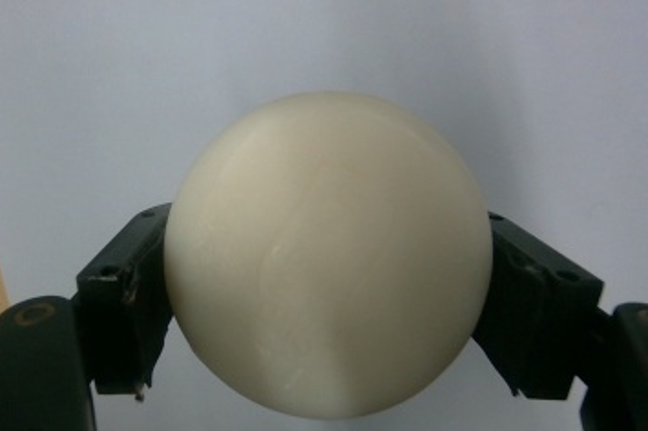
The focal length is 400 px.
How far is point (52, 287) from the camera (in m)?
0.181
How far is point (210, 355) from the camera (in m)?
0.066
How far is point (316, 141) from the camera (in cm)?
6.1
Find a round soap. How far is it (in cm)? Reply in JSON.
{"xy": [327, 234], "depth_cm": 5.9}
